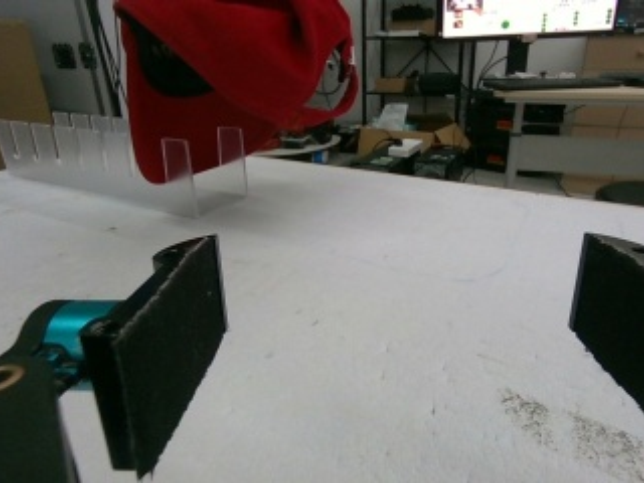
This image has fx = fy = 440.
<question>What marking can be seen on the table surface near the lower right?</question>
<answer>Dark speckled smudges</answer>
<question>Now determine: the cap at 236,69 or the rack at 127,159, which is farther from the camera?</question>
<answer>The rack</answer>
<question>distance camera pixel 91,435</question>
<answer>17.2 cm</answer>
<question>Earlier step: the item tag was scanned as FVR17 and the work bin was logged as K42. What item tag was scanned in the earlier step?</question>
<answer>FVR17</answer>
<question>How far is pixel 168,228 from me, looking through this camera?</question>
<answer>36.4 cm</answer>
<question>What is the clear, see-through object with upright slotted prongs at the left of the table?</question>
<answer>It is a transparent plastic rack or holder.</answer>
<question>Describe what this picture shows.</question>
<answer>A robot gripper's two black jaws are open over a white table, with a red cap hanging on a clear plastic rack and a cluttered workroom behind.</answer>
